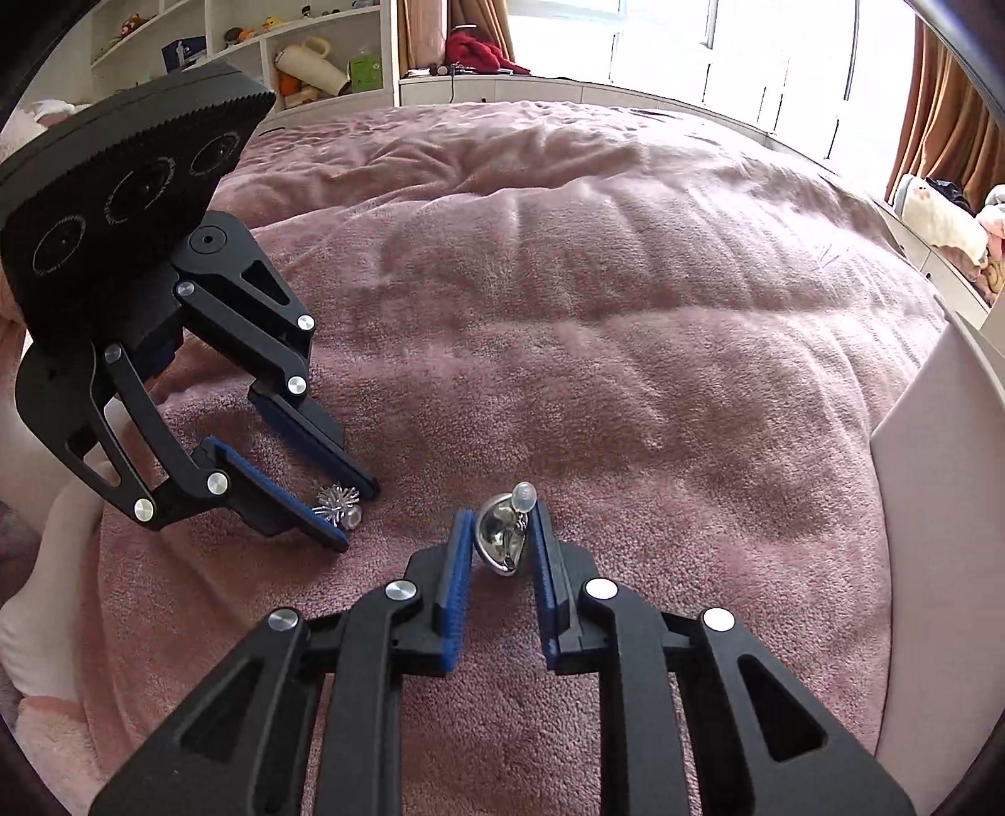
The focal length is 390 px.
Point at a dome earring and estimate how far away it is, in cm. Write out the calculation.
Position in the image: (503, 539)
Edge pixels: (491, 567), (510, 492)
Size in pixels = √((510 − 491)² + (567 − 492)²) = 77 px
Actual size ≈ 2.4 cm
Depth = focal length × actual size ÷ size in pixels = 390 × 2.4 ÷ 77 = 12.2 cm
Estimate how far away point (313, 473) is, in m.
0.137
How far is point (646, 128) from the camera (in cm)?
56.9
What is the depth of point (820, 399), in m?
0.151
